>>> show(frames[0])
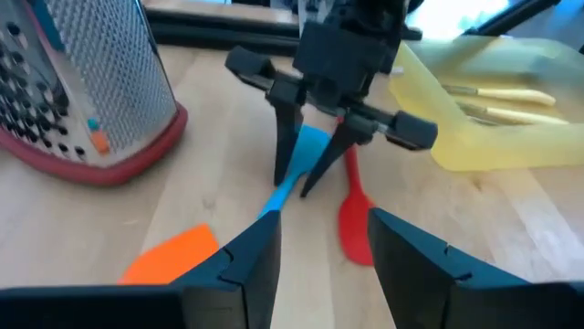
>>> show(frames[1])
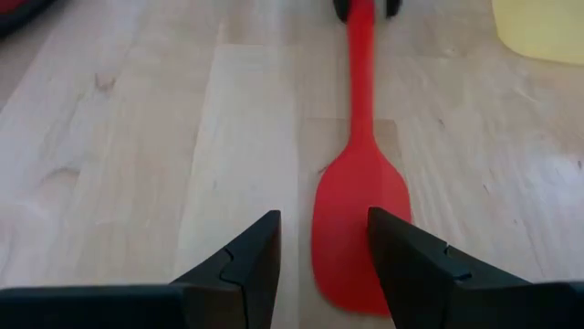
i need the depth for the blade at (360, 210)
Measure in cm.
approx. 12.0 cm
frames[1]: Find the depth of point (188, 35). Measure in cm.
approx. 17.0 cm
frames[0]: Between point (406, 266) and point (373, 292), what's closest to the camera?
point (406, 266)
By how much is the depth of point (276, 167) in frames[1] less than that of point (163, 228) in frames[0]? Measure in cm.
10.0 cm
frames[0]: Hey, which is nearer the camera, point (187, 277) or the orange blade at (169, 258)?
point (187, 277)
